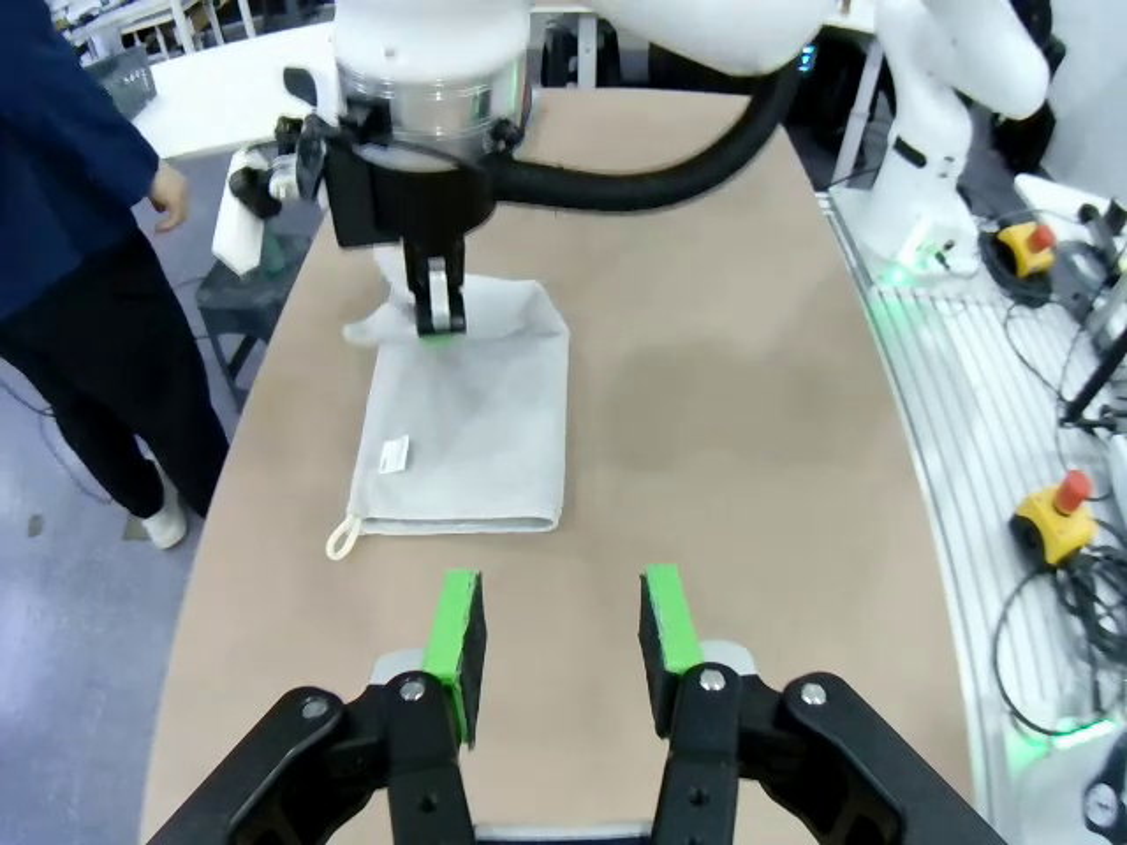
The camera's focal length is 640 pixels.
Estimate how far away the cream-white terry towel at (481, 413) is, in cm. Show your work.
True size ≈ 17.3 cm
Endpoints: (368, 404), (566, 420)
Size in pixels = √((566 - 368)² + (420 - 404)²) = 199 px
Distance from the camera = focal length × true size / size in pixels = 640 × 17.3 / 199 = 55.6 cm
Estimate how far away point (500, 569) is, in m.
0.451
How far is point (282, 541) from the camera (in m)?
0.466
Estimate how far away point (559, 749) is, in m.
0.378
